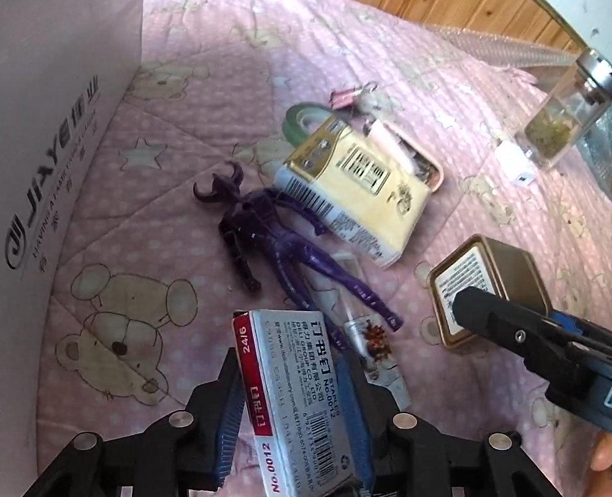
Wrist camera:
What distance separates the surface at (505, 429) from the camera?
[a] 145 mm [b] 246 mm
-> a
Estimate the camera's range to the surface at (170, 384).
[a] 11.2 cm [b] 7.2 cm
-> a
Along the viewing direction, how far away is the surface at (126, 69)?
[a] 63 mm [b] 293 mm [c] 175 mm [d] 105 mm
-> c
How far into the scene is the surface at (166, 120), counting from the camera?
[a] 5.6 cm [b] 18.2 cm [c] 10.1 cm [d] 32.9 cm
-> b
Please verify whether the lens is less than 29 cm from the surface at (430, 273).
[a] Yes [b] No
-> a
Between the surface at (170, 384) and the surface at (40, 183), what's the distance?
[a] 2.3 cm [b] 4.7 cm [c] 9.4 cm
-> c
